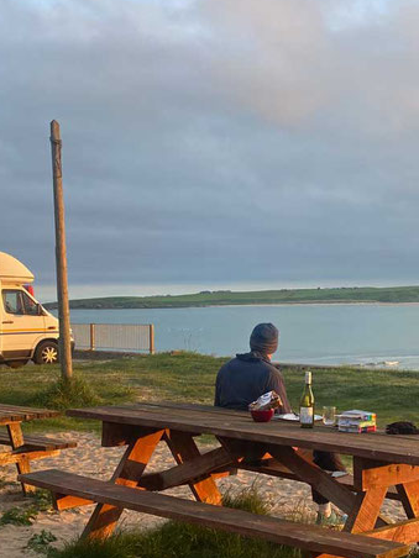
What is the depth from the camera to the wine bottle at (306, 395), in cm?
443.8
